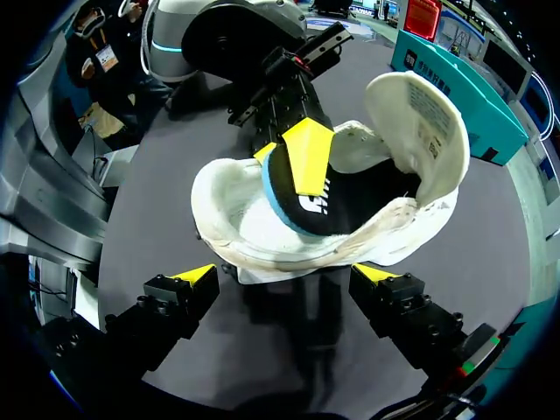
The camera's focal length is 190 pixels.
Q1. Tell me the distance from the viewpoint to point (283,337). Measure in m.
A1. 0.148 metres, roughly.

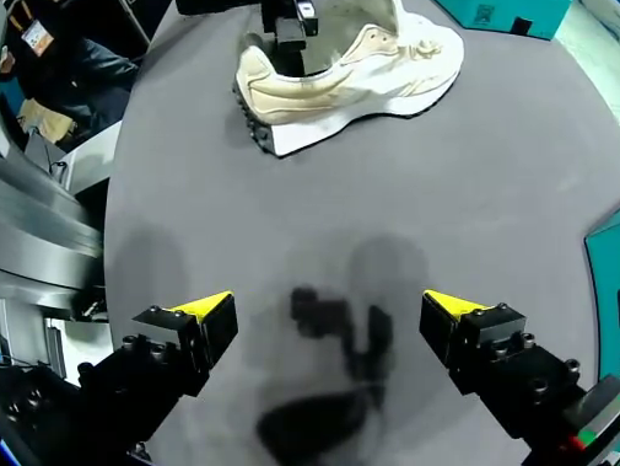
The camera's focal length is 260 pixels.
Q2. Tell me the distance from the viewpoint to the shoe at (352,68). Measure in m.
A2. 0.186 metres, roughly.

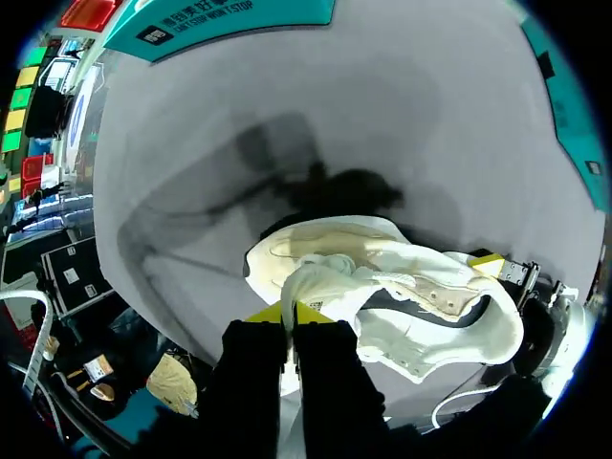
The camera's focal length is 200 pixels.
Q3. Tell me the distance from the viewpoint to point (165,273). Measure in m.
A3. 0.303 metres, roughly.

